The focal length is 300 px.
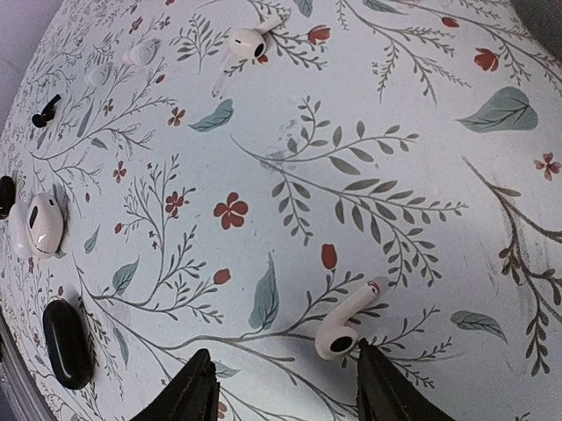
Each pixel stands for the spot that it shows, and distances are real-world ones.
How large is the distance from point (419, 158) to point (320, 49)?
68 mm

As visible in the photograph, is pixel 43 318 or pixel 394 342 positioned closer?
pixel 394 342

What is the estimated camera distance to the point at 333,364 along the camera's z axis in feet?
0.341

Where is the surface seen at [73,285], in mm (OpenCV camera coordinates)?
(-157, 57, 182)

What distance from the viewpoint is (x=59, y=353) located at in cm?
15.0

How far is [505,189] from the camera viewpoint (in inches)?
3.43

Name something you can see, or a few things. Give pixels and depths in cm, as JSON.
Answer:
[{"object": "counter", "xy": [395, 132], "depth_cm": 10.7}, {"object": "white bud", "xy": [335, 327], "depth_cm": 9.8}]

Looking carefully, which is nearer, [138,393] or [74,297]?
[138,393]

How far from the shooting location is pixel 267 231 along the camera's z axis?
0.403 feet

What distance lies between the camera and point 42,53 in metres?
0.333

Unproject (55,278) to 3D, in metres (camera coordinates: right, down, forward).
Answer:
(-0.189, 0.058, 0.197)

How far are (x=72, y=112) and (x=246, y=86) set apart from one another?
0.197 m

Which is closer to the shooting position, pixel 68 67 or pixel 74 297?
pixel 74 297

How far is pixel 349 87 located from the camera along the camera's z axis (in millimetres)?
117

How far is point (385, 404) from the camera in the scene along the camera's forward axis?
6.7 centimetres

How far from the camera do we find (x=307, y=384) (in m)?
0.106

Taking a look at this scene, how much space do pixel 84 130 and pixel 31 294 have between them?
0.179m

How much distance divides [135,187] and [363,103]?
0.432 feet
